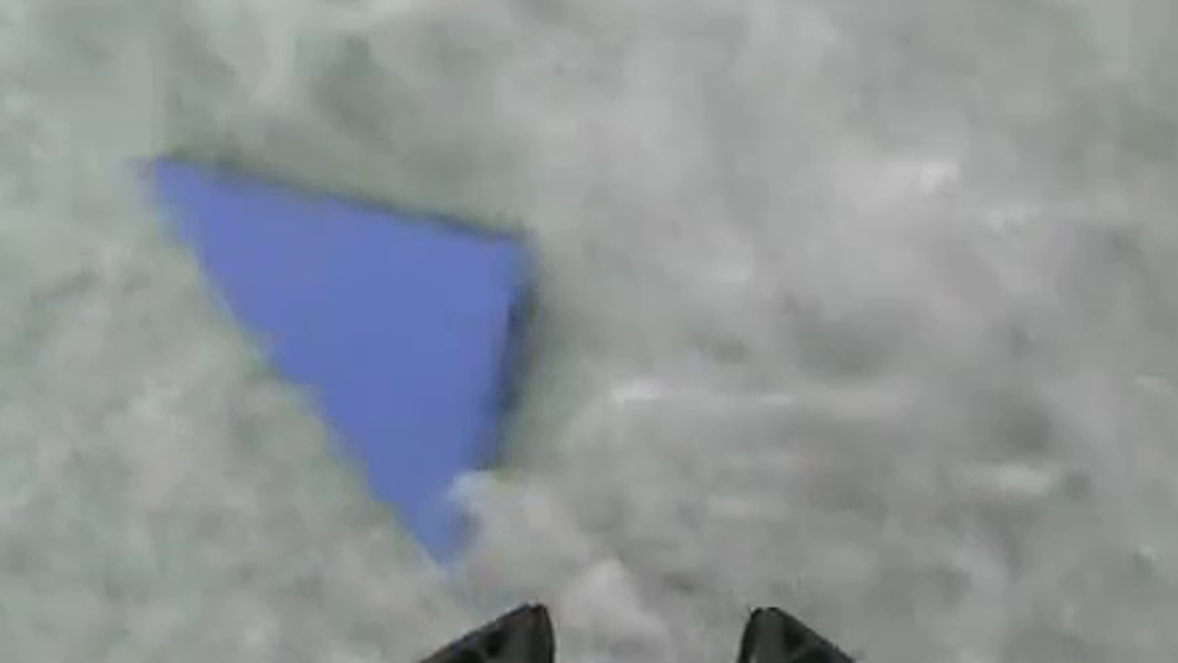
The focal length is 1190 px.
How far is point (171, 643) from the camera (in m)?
0.173
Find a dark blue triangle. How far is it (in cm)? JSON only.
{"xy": [372, 330], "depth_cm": 16.2}
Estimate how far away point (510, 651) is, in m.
0.119
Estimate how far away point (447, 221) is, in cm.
16.0
